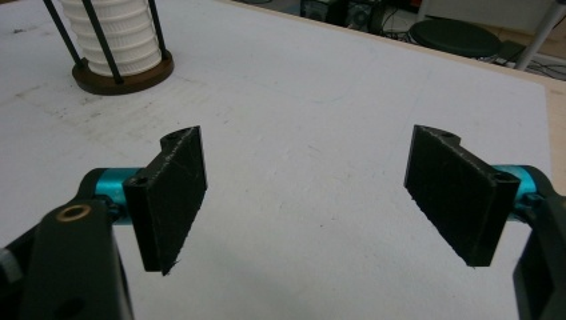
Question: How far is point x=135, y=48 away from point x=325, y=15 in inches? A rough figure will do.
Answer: 56

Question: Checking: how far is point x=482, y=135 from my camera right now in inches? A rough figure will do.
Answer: 11

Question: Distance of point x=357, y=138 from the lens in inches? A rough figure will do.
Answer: 10

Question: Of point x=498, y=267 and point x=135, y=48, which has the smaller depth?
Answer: point x=498, y=267

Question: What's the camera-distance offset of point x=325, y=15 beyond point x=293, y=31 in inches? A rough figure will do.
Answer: 42

